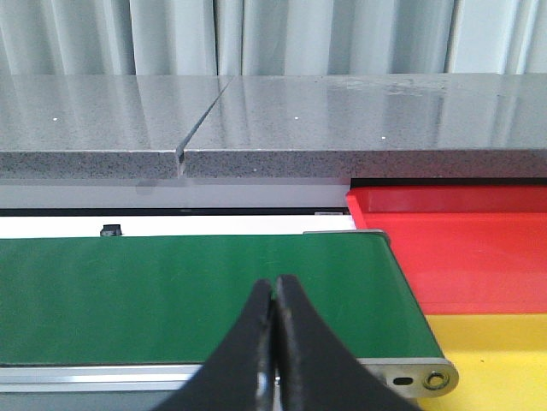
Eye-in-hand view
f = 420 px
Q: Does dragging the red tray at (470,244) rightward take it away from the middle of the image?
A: yes
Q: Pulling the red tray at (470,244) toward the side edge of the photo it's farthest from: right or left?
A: left
